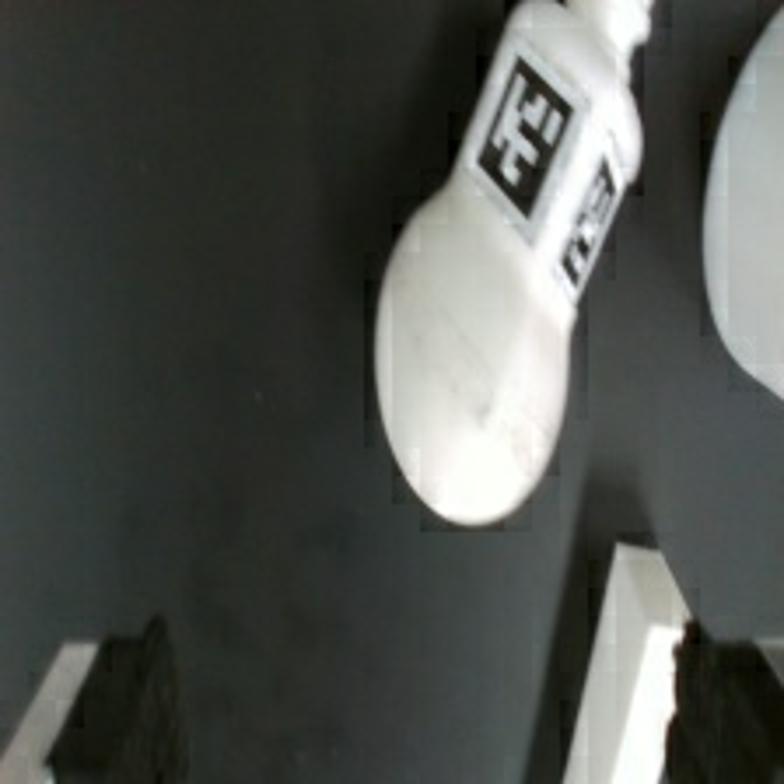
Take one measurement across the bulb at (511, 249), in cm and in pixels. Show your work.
Real size ≈ 5.5 cm
Edge pixels: (412, 218), (589, 273)
Size in pixels = √((589 − 412)² + (273 − 218)²) = 185 px
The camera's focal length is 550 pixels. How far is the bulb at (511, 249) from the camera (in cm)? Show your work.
Distance from the camera = focal length × real size ÷ size in pixels = 550 × 5.5 ÷ 185 = 16.4 cm
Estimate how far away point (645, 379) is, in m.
0.221
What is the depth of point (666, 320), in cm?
21.5
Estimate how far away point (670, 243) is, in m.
0.208
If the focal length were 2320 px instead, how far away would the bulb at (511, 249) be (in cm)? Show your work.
Distance from the camera = focal length × real size ÷ size in pixels = 2320 × 5.5 ÷ 185 = 69.0 cm
